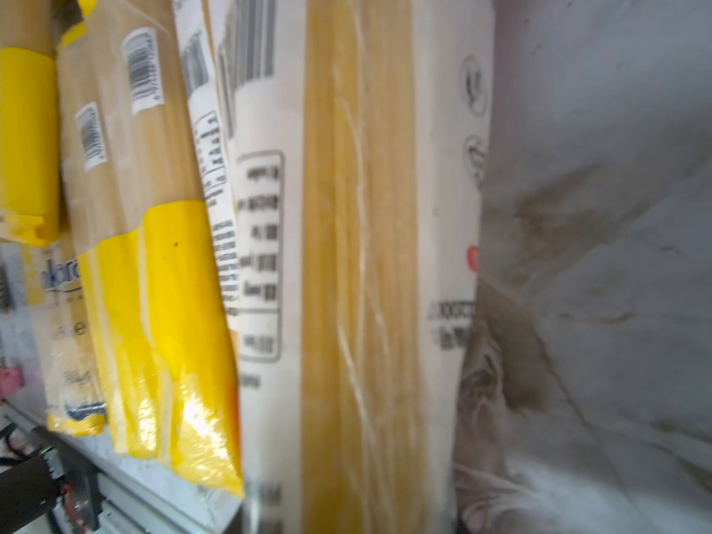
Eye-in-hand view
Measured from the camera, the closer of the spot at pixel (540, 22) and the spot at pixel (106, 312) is the spot at pixel (540, 22).
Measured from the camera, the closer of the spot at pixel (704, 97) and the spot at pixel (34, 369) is the spot at pixel (704, 97).
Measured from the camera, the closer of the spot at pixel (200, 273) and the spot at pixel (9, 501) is the spot at pixel (200, 273).
